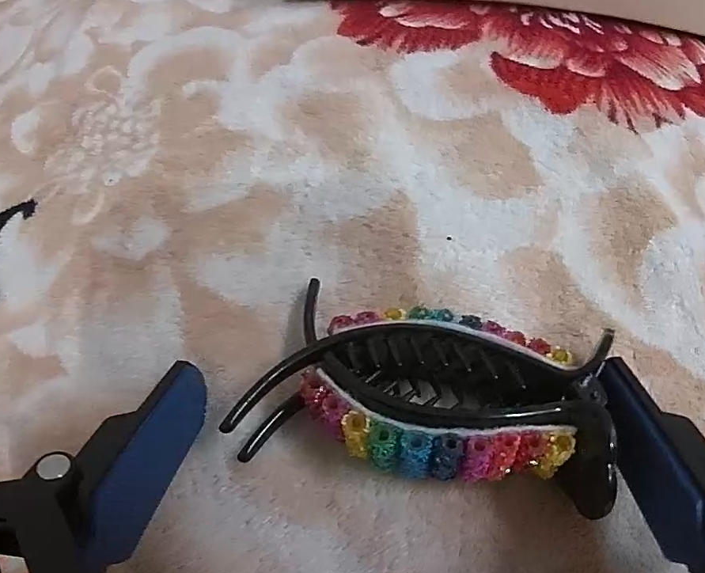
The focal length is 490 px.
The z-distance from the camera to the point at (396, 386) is 10.9 cm.
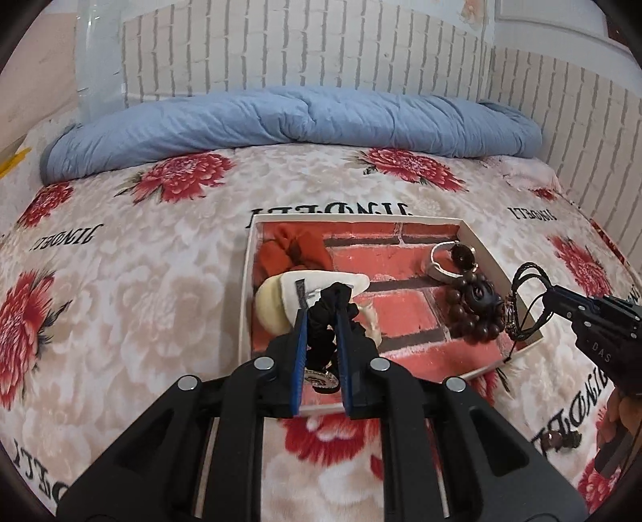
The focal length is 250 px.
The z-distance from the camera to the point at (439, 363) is 21.1 cm.
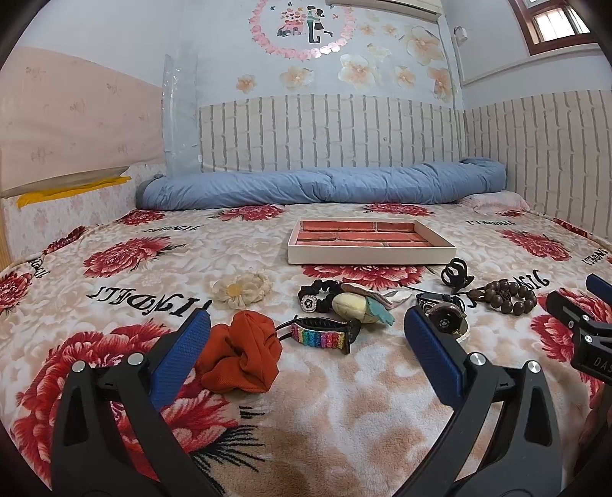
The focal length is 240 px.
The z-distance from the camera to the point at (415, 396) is 14.6 cm.
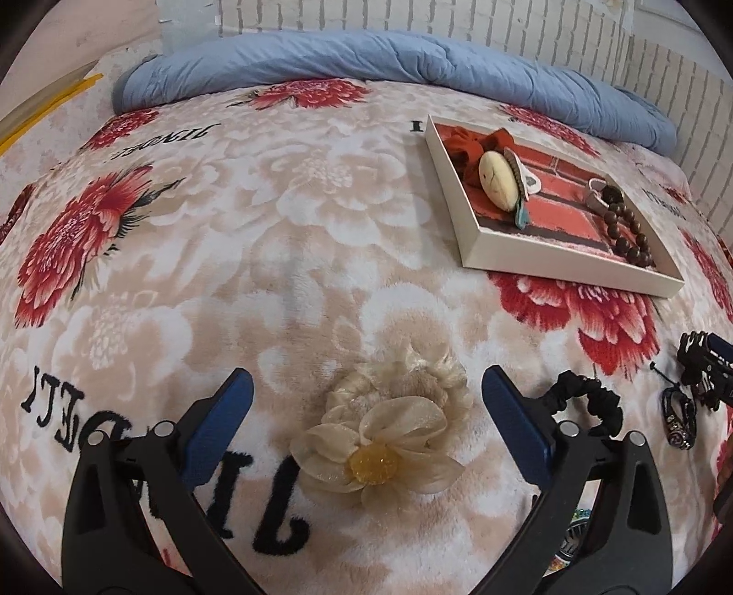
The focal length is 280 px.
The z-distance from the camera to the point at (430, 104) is 44.7 cm.
